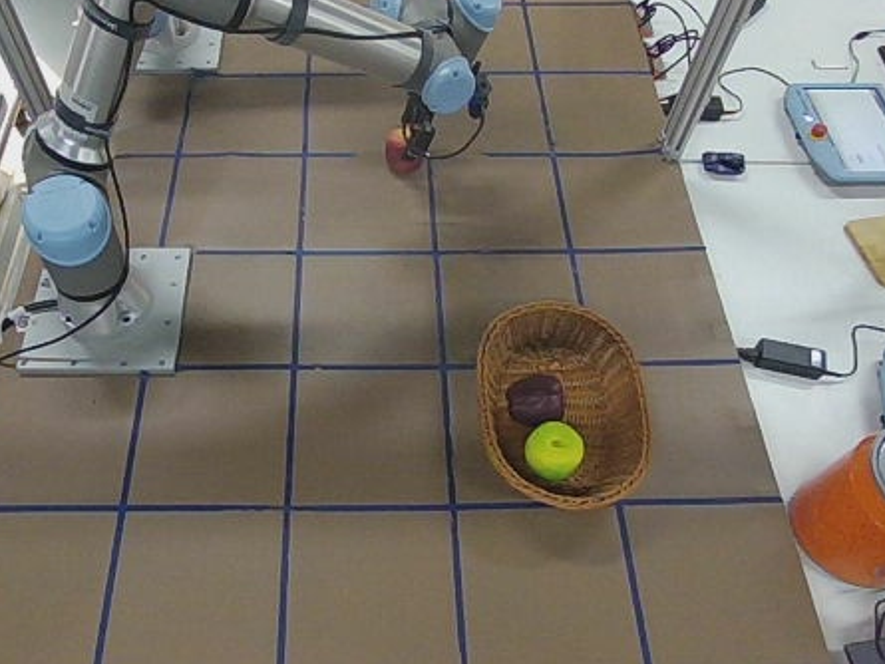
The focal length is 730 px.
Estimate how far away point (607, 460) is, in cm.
107.7
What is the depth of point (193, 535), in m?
1.048
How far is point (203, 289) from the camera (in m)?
1.265
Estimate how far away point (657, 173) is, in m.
1.391
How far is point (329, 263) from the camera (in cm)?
129.1
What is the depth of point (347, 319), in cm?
123.0
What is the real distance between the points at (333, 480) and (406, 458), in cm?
11.5
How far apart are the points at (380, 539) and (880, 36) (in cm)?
172.3
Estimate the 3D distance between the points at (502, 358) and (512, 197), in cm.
37.6
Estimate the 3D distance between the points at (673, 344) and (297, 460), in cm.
63.6
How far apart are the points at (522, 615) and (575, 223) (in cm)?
72.4
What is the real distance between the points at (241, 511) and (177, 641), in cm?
19.4
